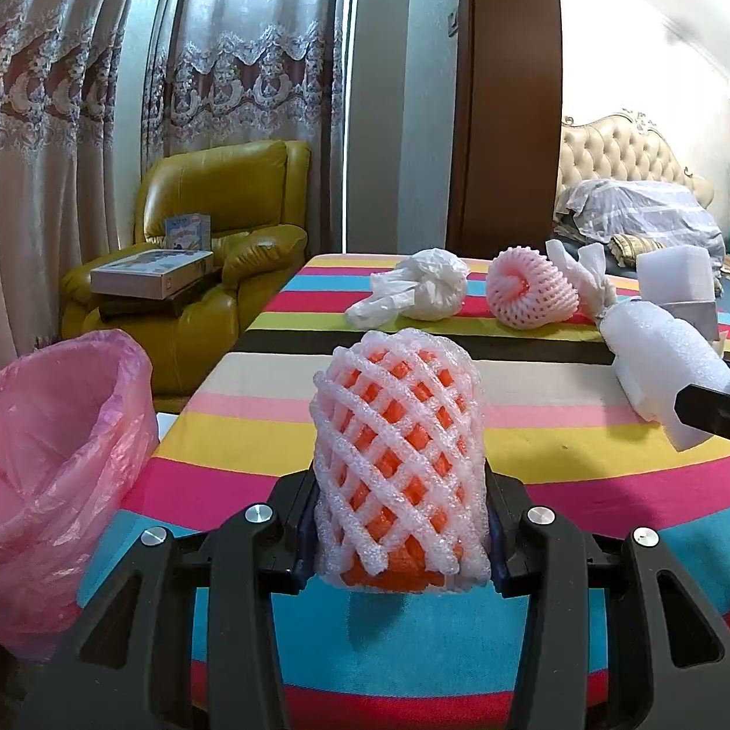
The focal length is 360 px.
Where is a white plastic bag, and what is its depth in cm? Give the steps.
Pixel: (415, 292)
Edges: (402, 259), (411, 318)
Apparent span = sqrt((411 - 402)**2 + (318 - 259)**2) = 60 px
Physical span ~ 5.9 cm
Distance = focal length * physical span / apparent span = 360 * 5.9 / 60 = 35.4 cm
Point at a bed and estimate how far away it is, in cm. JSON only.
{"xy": [641, 207], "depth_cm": 147.3}
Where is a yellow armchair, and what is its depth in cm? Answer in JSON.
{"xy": [261, 254], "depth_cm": 91.3}
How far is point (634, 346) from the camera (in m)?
0.155
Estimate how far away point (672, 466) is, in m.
0.180
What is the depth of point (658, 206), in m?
1.471
